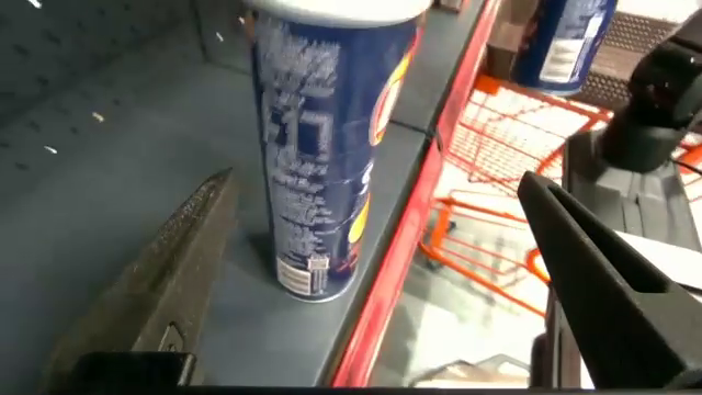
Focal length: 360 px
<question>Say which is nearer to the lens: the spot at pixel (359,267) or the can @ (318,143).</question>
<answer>The can @ (318,143)</answer>
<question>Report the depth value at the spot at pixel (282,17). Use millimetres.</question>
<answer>Approx. 104 mm</answer>
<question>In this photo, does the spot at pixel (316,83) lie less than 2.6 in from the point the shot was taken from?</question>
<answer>No</answer>
